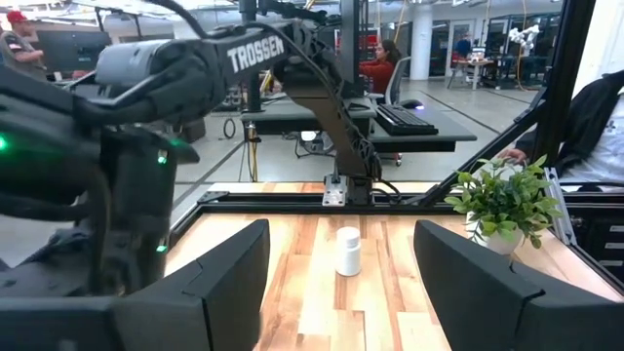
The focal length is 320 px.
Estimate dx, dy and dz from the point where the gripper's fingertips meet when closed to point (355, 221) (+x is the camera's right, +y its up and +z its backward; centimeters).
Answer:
(7.5, -7.1, -55.2)

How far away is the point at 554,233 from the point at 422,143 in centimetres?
48.4

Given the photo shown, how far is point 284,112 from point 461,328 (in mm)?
989

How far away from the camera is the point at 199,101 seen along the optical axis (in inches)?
8.70

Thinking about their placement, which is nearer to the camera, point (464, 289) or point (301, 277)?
point (464, 289)

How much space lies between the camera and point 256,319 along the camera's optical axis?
0.09 m

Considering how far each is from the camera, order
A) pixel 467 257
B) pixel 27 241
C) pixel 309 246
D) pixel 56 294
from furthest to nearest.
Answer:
pixel 27 241, pixel 309 246, pixel 56 294, pixel 467 257

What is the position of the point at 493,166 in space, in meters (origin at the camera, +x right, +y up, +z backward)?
(0.324, 0.022, -0.568)

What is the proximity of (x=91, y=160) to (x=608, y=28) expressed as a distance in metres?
3.67

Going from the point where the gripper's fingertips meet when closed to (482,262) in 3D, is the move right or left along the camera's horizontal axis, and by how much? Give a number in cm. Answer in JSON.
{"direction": "right", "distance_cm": 2.9}

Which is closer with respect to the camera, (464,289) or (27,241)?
(464,289)

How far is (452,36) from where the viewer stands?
13.416 ft

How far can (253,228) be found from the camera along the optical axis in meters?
0.10

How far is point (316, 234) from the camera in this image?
2.046ft

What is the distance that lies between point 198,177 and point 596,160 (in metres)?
2.70

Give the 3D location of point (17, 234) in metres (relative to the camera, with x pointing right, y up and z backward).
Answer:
(-2.095, -0.393, -2.198)

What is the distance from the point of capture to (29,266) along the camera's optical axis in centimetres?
15.7

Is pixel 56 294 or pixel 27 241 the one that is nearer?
pixel 56 294

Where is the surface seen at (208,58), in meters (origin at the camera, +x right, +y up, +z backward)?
(-0.078, 0.088, -0.230)

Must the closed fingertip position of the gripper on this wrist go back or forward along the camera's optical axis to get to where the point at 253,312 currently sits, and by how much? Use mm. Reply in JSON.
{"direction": "back", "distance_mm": 23}

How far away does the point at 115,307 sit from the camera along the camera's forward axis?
3.5cm

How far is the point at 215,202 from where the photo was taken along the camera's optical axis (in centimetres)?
74.2

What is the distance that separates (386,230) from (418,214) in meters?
0.10

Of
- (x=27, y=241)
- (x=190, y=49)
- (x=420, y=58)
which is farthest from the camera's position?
(x=420, y=58)

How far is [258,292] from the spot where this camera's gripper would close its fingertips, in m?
0.04

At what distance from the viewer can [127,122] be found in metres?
0.19

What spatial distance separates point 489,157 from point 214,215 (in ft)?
1.96
